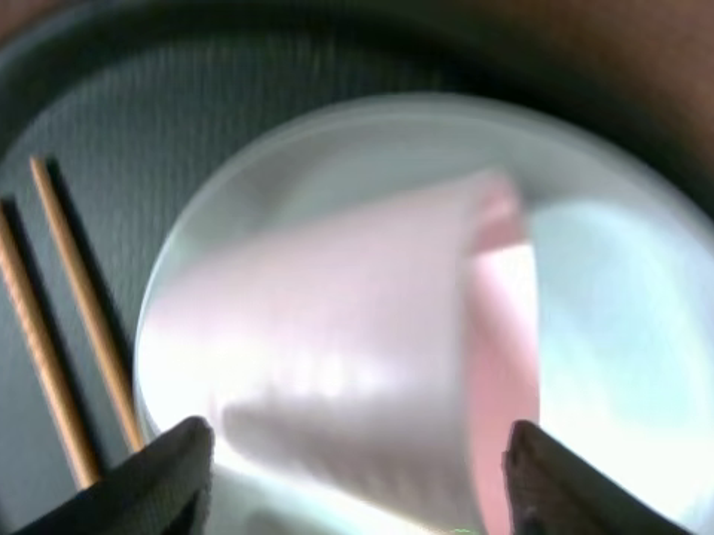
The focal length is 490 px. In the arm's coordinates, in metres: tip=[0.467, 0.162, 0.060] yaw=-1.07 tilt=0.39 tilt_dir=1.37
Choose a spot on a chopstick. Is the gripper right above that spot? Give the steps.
Chopstick: at (84, 467)
Going straight down, the gripper lands at: (361, 432)
Offset right in the picture ≈ -0.143 m
Offset up in the picture ≈ -0.073 m
Picture right, in the arm's axes = (cos(yaw), sin(yaw)) = (cos(-1.07), sin(-1.07)) = (0.480, -0.877)
Picture up, in the arm's axes = (-sin(yaw), cos(yaw)) = (0.877, 0.480)
Move = offset right × picture right + offset up × picture up = -0.143 × (0.480, -0.877) + (-0.073) × (0.877, 0.480) = (-0.133, 0.090) m
New position = tip + move = (0.467, 0.162) + (-0.133, 0.090) = (0.334, 0.252) m
Distance to move = √((-0.133)² + 0.090²) = 0.161 m
Lined up (within 0.02 m)? 0.161 ≥ 0.02, so no
